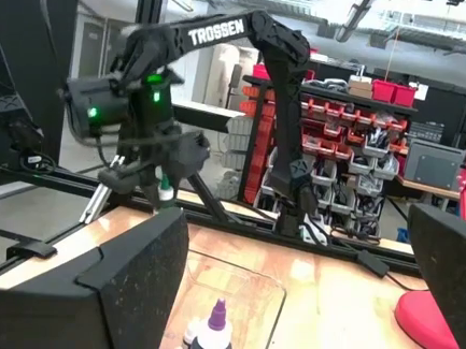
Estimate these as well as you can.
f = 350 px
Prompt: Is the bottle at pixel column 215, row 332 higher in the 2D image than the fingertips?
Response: No.

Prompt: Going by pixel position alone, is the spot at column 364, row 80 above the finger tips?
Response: Yes.

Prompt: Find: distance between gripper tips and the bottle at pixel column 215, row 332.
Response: My estimate: 8.5 in.

